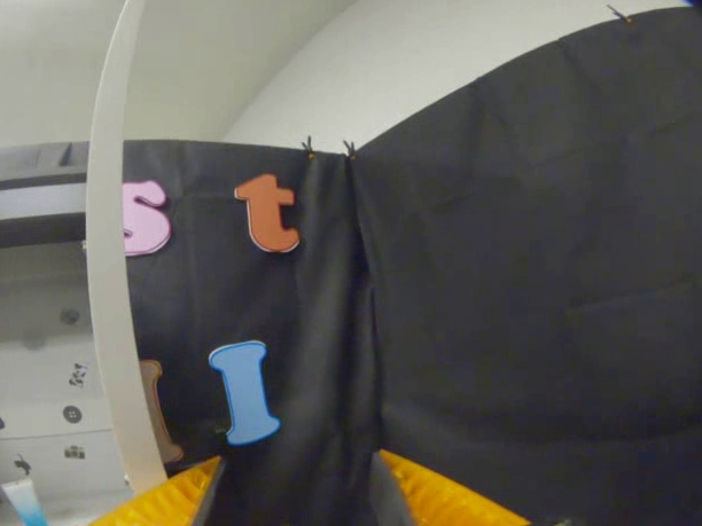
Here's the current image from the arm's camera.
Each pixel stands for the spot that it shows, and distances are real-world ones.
The distance separating the spot at x=388, y=370 and the spot at x=207, y=241 is roughly 0.692 m.
The actual distance between the spot at x=384, y=344 and the spot at x=480, y=487 is close to 0.580 m.
The spot at x=388, y=370 is at a depth of 1.104 m.
The estimated depth of the spot at x=480, y=487 from the camera is 0.830 m.
Between the spot at x=207, y=241 and the spot at x=364, y=182, the more distant from the lens is the spot at x=364, y=182.
The spot at x=215, y=167 appears at a camera distance of 1.054 m.
